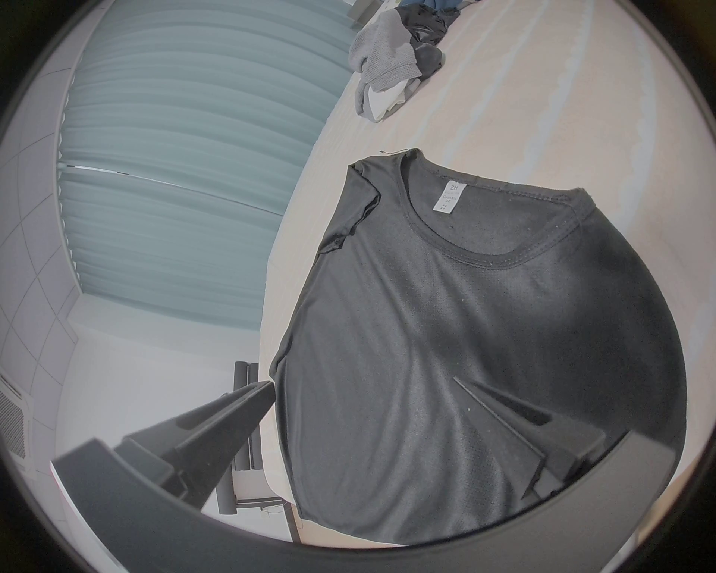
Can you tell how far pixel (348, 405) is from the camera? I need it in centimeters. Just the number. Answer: 21
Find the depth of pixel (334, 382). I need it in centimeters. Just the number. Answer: 25
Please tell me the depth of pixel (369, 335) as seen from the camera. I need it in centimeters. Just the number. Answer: 21
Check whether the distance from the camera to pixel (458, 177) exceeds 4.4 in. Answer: yes
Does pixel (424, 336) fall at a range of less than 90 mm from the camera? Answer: no
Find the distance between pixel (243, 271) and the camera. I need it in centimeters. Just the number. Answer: 174
